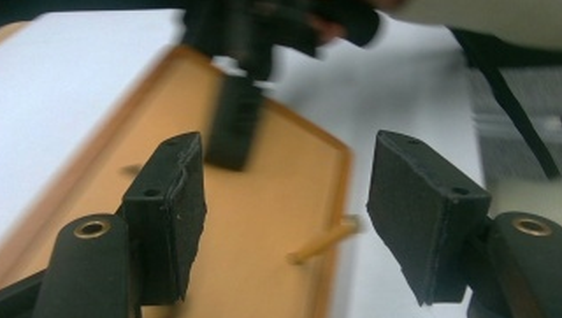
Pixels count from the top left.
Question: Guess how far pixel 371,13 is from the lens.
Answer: 22.9 centimetres

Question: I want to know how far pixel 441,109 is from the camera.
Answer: 28.7 centimetres

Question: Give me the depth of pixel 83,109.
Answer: 33.1 centimetres

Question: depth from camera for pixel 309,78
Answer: 33.7 centimetres

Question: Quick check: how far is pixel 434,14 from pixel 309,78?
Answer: 12.1 centimetres

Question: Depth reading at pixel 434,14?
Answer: 23.8 centimetres

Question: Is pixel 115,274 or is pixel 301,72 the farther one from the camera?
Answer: pixel 301,72

